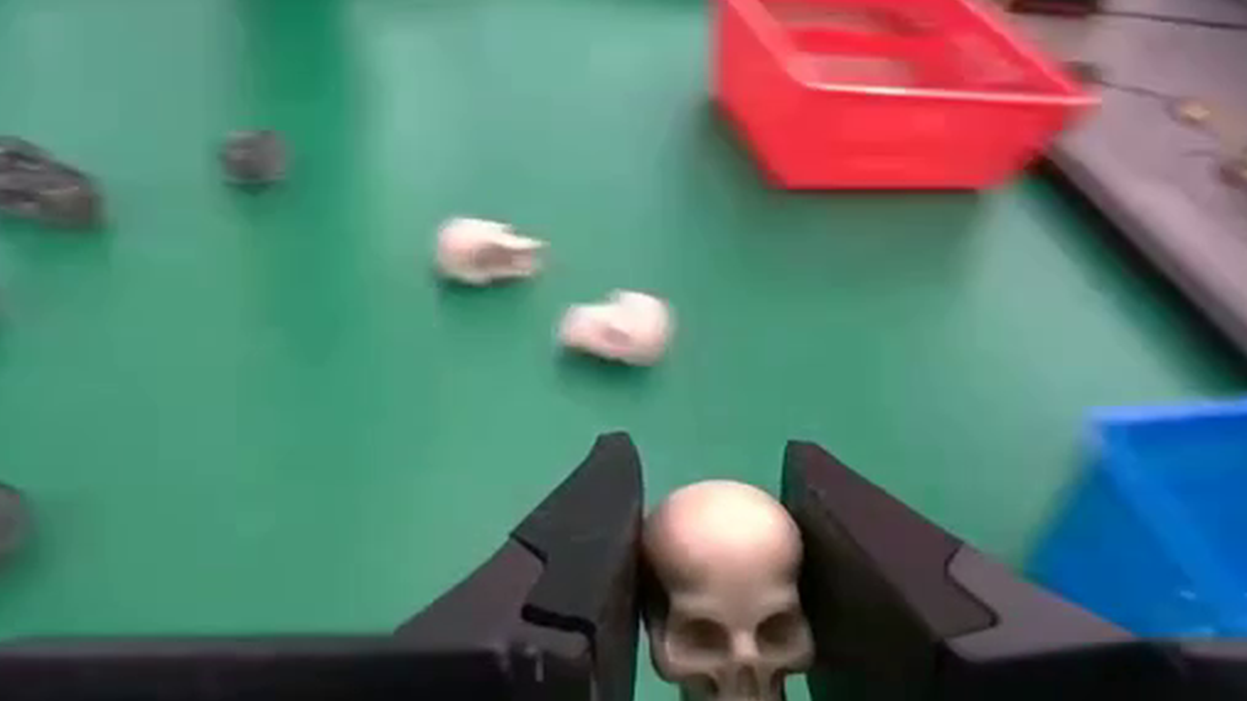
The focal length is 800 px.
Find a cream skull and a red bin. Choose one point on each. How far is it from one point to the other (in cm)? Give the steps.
Cream skull: at (724, 618), depth ≈ 8.0 cm
Red bin: at (884, 89), depth ≈ 31.8 cm
Gap in the image plane ≈ 15.7 cm
Depth gap = 31.8 − 8.0 = 23.8 cm
Total distance = √(gap in the image plane² + depth gap²) = √(15.7² + 23.8²) = 28.5 cm
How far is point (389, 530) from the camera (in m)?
0.19
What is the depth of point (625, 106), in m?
0.37
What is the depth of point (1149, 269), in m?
0.36
